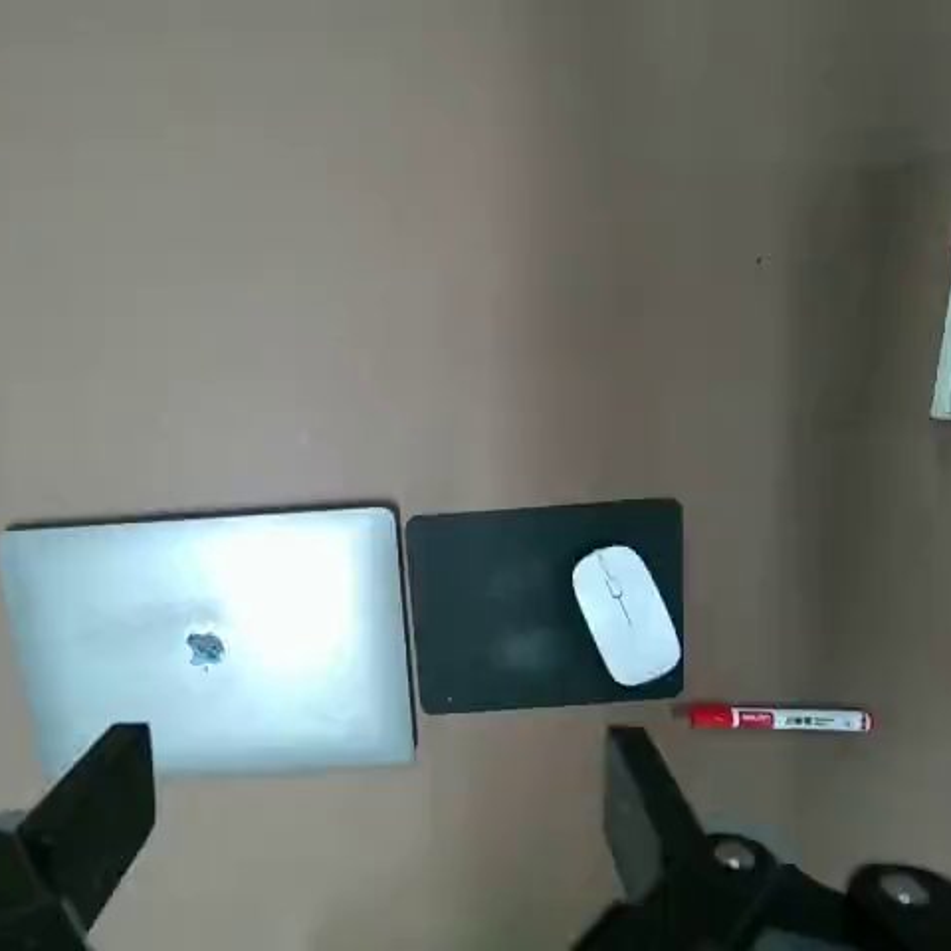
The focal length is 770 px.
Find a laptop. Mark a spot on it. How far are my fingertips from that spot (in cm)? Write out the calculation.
Where the fingertips would meet: at (384, 735), depth ≈ 15.6 cm
Laptop: at (244, 634), depth ≈ 59.3 cm
Forward = object depth − fingertip depth = 59.3 − 15.6 = 43.7 cm
Right of the fingertips ≈ -13.1 cm
Down from the fingertips ≈ 6.4 cm
Total distance = √(forward² + right² + down²) = √(43.7² + (-13.1)² + 6.4²) = 46.1 cm
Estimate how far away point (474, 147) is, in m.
0.528
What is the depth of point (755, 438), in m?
0.566
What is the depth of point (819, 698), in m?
0.607
